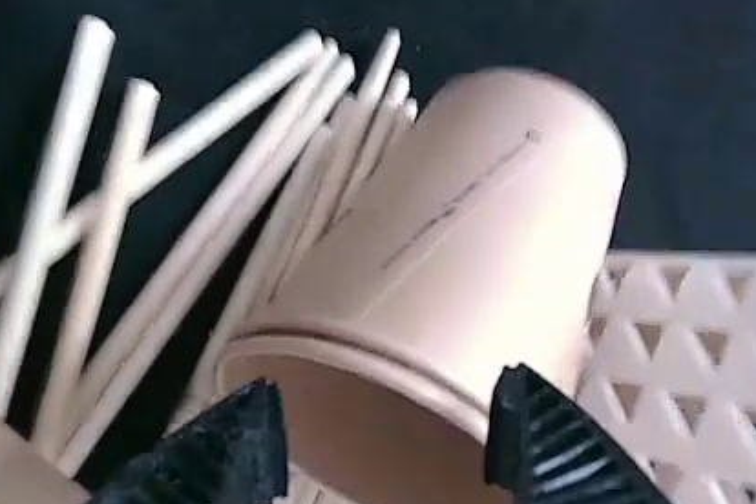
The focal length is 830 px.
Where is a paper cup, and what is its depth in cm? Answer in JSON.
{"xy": [457, 274], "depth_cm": 16.3}
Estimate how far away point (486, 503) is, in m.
0.184
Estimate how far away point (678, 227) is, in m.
0.316
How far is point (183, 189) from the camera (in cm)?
19.3
